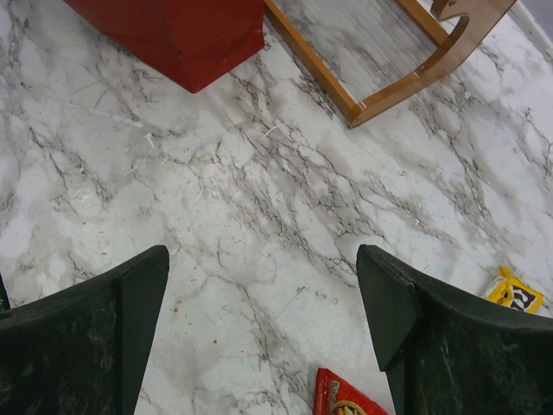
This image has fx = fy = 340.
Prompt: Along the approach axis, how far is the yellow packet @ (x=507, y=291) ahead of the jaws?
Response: 66 mm

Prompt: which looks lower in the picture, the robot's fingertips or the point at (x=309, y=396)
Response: the point at (x=309, y=396)

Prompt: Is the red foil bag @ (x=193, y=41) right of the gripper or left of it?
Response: left

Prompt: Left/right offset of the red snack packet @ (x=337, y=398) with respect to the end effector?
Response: right 56 mm

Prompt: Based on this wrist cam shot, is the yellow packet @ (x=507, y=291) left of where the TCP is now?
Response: no

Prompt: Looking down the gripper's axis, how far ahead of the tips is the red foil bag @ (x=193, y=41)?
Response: 269 mm

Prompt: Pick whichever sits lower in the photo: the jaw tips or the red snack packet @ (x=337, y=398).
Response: the red snack packet @ (x=337, y=398)

